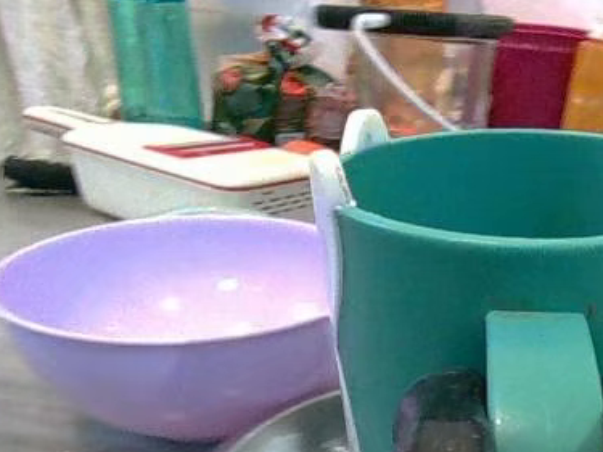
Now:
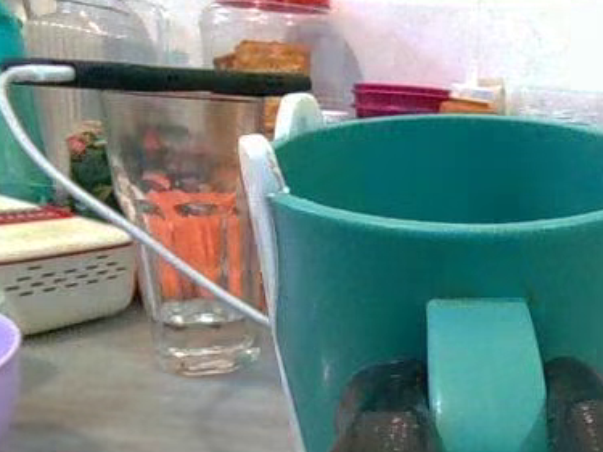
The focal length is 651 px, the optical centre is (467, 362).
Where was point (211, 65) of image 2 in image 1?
[355, 1]
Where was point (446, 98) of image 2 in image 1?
[584, 38]
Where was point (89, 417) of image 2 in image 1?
hidden
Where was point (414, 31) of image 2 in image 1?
out of view
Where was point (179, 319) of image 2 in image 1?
hidden
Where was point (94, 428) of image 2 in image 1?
hidden
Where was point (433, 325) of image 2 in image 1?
moved
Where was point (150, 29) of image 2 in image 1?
out of view
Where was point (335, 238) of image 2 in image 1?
on the gripper
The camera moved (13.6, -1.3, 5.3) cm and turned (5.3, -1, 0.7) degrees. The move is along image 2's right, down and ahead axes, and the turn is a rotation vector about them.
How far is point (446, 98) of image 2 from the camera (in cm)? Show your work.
In image 1: (584, 38)
Lens distortion: small
With the camera's turn undone = (584, 38) rotated by (-5.3, 1, -0.7) degrees = (587, 108)
Parallax in x = 587 - 446 = 141 px
Pixels from centre = 587 - 467 = 120 px
Depth = (focal length × move right - pixels from centre × move ahead) / parallax = (651 × 13.6 - 120 × 5.3) / 141 = (8853.6 - 636) / 141 = 8217.6 / 141 = 58.3 cm
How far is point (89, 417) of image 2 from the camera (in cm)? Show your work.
In image 1: hidden, so can't triangulate
Depth ≈ 32.2 cm
